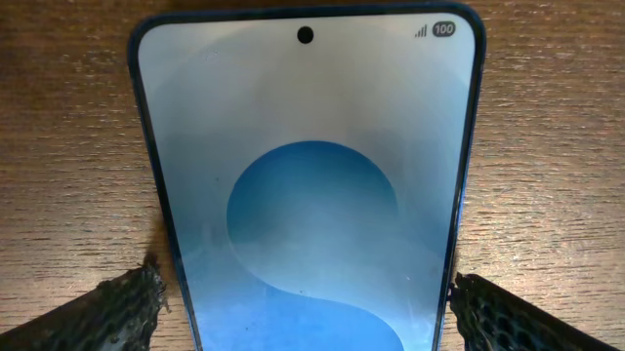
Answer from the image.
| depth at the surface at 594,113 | 8.3 cm |
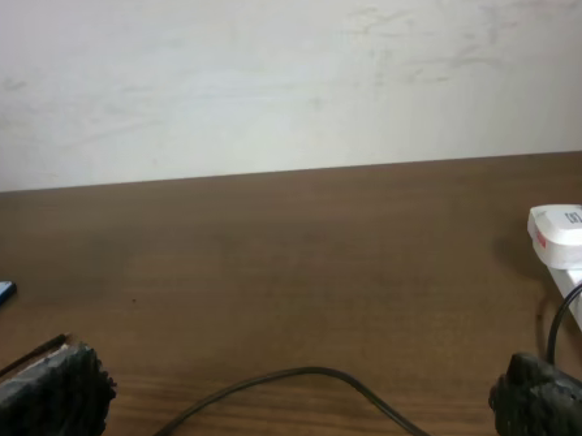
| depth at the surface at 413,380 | 28.8 cm |
